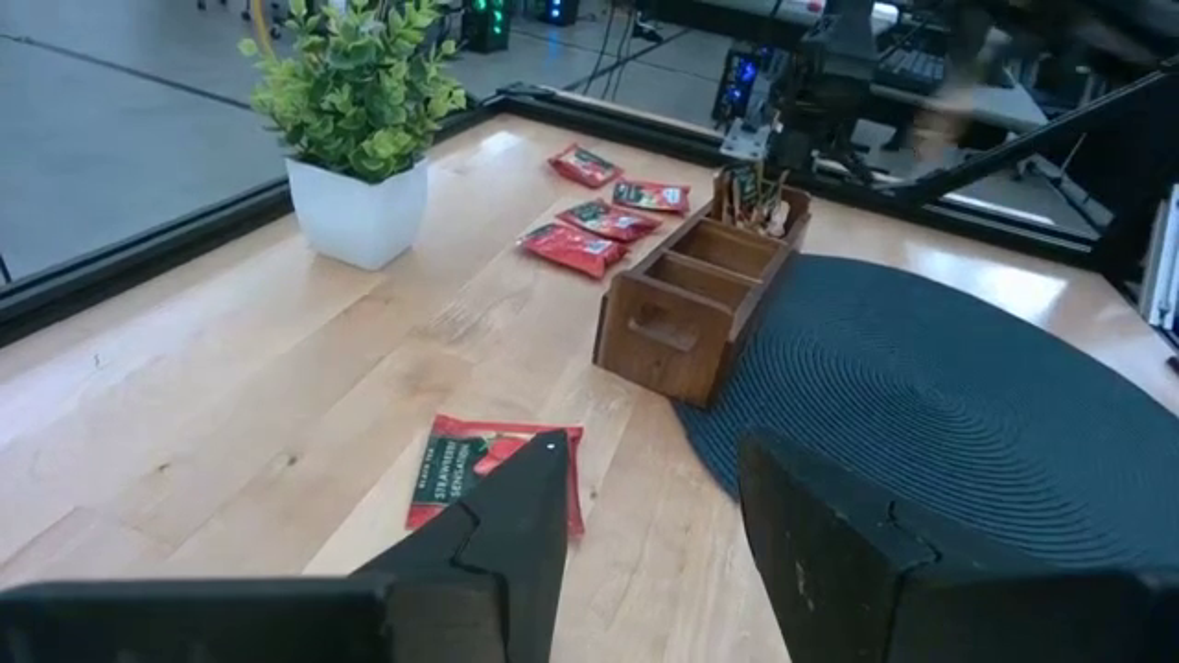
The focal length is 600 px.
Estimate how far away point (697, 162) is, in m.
0.725
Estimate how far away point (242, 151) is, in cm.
255.1
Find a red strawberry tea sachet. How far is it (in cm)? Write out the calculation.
Location: (653, 196)
Edge pixels: (613, 191), (688, 201)
Apparent size = √((688 - 613)² + (201 - 191)²) = 76 px
Physical size ≈ 7.7 cm
Depth = focal length × physical size / apparent size = 600 × 7.7 / 76 = 60.8 cm
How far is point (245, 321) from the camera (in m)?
0.350
